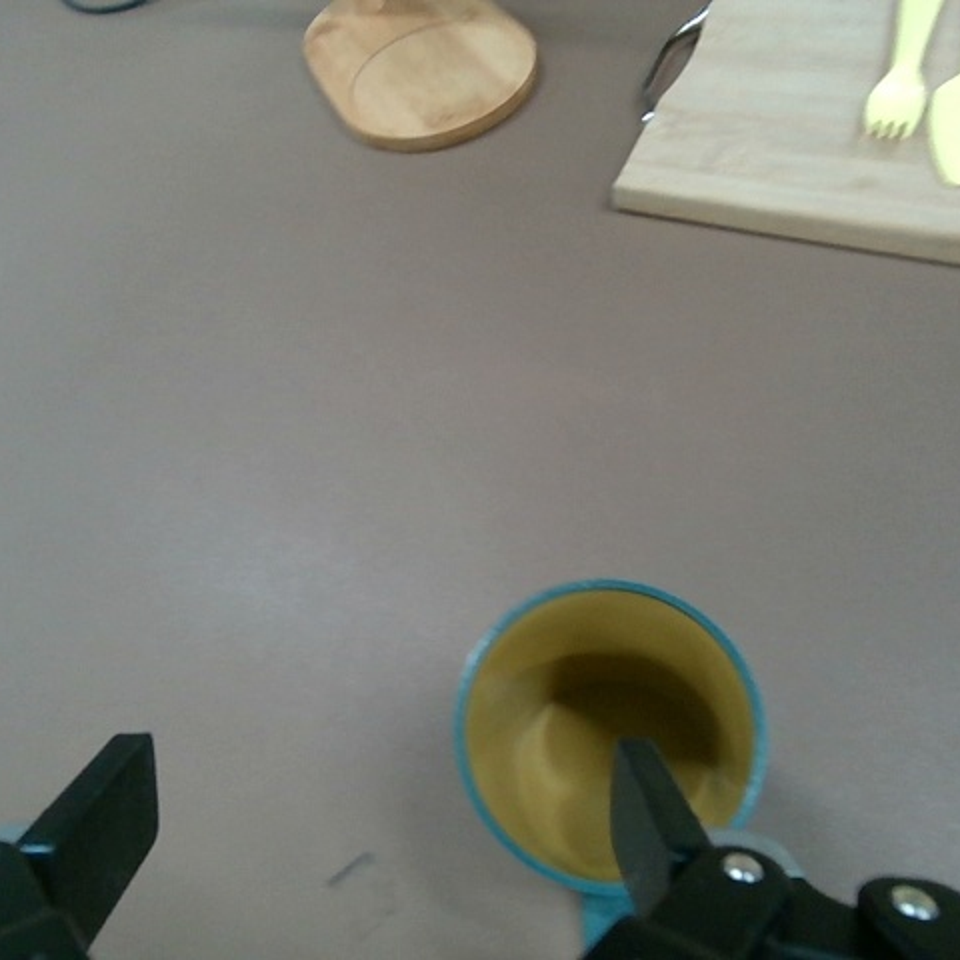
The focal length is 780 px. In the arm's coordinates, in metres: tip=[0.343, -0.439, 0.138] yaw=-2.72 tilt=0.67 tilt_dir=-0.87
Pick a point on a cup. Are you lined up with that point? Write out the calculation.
Cup: at (593, 665)
Spot straight below the gripper: (494, 856)
Gap right in the image ≈ 0.044 m
Gap up in the image ≈ 0.060 m
Image right, in the arm's axes = (cos(yaw), sin(yaw)) = (cos(-2.72), sin(-2.72)) = (-0.912, -0.409)
Image up, in the arm's axes = (-sin(yaw), cos(yaw)) = (0.409, -0.912)
Move = gap right × image right + gap up × image up = 0.044 × (-0.912, -0.409) + 0.060 × (0.409, -0.912) = (-0.016, -0.073) m
Goal = tip + move = (0.343, -0.439) + (-0.016, -0.073) = (0.327, -0.512) m
Distance to move = √((-0.016)² + (-0.073)²) = 0.075 m
Lined up (within 0.02 m)? 0.075 ≥ 0.02, so no
